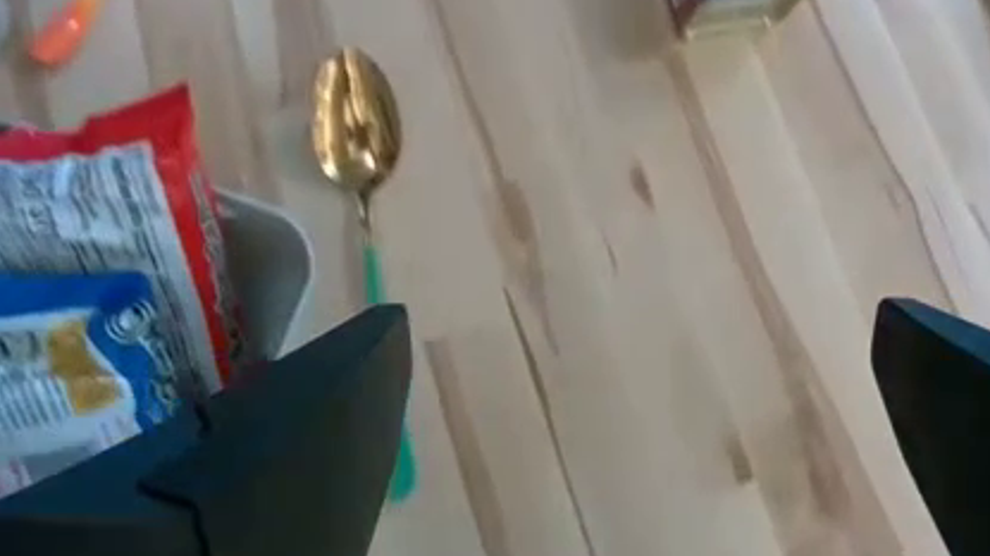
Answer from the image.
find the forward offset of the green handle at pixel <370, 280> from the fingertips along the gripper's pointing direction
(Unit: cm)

Around 23.1 cm to go.

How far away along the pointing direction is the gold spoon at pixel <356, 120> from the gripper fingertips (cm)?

Approx. 25.2 cm.

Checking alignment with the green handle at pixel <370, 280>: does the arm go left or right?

From what I can see, left.

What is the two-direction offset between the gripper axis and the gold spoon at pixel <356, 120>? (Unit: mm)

Go 117 mm left and 31 mm down.

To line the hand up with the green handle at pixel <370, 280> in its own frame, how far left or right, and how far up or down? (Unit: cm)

Shift 11.1 cm left and 10.1 cm down.

